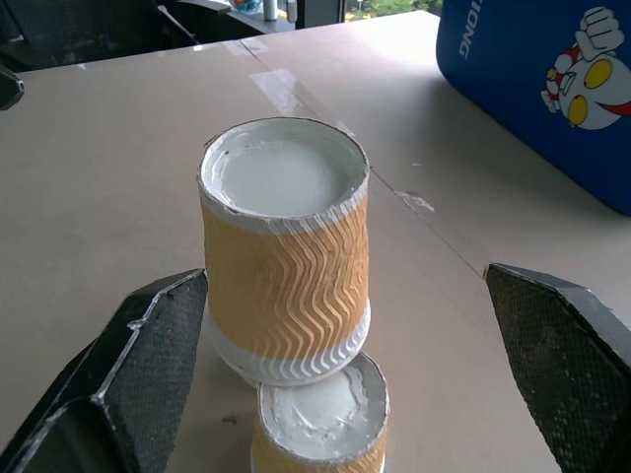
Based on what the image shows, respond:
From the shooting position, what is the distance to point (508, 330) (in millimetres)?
92

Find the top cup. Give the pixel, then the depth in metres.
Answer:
(287,265), 0.120 metres

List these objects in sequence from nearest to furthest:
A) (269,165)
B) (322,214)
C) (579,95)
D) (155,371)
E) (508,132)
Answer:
(155,371) → (322,214) → (269,165) → (579,95) → (508,132)

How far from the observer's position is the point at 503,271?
0.094m

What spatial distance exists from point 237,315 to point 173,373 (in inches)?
2.26

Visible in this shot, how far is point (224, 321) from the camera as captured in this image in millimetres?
141

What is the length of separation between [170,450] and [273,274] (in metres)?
0.058

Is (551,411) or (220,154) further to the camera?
(220,154)

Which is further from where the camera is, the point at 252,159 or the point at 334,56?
the point at 334,56

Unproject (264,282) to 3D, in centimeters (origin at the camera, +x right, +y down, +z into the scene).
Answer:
(-1.5, 1.4, 12.4)

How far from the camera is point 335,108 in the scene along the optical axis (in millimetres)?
471

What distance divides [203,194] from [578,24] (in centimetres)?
38.1

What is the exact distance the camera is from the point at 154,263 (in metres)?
0.288

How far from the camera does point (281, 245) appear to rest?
0.383 feet

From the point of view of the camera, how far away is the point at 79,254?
11.52 inches

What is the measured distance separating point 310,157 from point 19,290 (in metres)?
0.248

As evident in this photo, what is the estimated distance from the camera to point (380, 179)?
0.369 metres

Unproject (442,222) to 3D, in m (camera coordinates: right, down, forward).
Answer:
(0.112, -0.013, 0.329)
